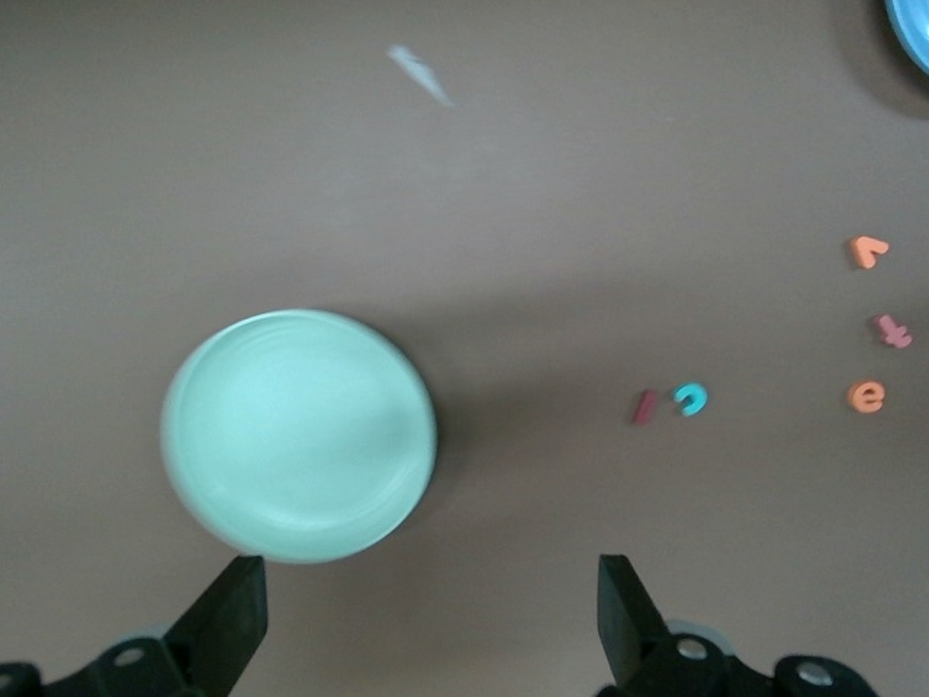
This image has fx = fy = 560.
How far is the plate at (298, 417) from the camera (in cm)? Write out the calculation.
Physical size ≈ 20.0 cm
Opposite edges: (299, 310), (299, 562)
Apparent size = 562 − 310 = 252 px
Depth = focal length × physical size ÷ apparent size = 560 × 20.0 ÷ 252 = 44.4 cm
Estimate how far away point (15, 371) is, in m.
0.428
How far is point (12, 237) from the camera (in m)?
0.410
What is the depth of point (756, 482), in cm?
46.9
